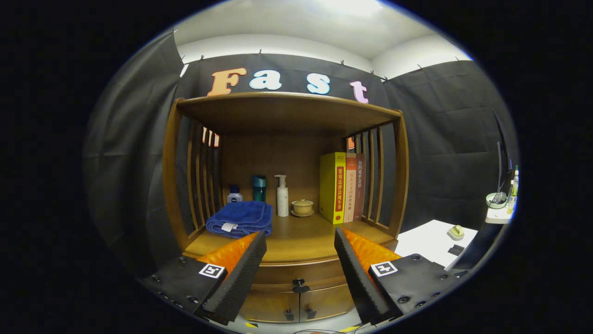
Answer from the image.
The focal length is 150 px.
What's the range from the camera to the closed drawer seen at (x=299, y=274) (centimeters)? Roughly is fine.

roughly 27 centimeters

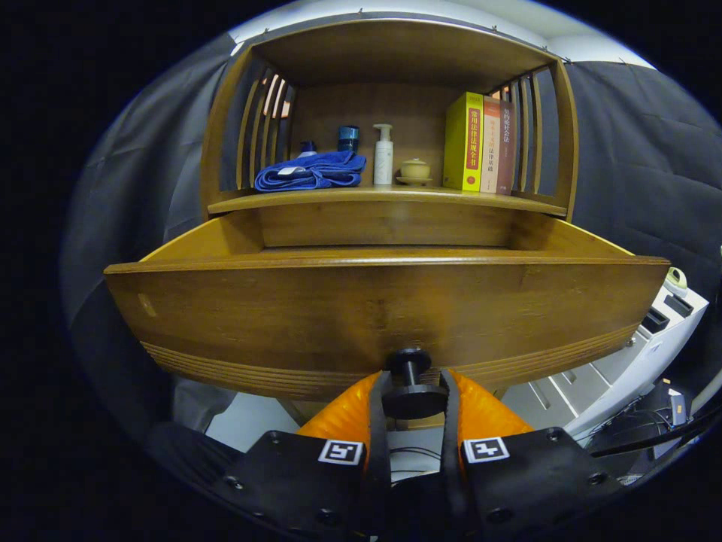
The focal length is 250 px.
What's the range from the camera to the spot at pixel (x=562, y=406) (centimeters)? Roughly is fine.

roughly 31 centimeters

